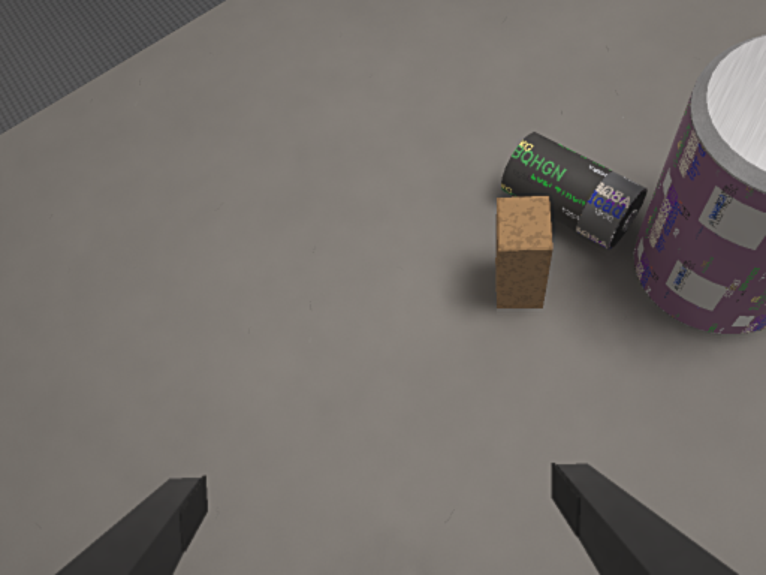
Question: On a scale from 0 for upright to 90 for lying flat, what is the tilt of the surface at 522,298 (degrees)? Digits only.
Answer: 0

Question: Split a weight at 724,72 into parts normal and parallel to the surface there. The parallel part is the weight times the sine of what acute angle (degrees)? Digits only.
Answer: 1

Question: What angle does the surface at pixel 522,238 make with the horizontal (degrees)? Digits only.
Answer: 0

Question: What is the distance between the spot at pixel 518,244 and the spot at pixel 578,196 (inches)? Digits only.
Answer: 2.3

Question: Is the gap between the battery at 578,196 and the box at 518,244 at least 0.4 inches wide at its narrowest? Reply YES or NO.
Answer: YES

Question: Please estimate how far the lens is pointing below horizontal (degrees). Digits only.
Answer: 62

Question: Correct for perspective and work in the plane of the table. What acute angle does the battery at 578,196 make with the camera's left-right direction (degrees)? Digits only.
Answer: 40

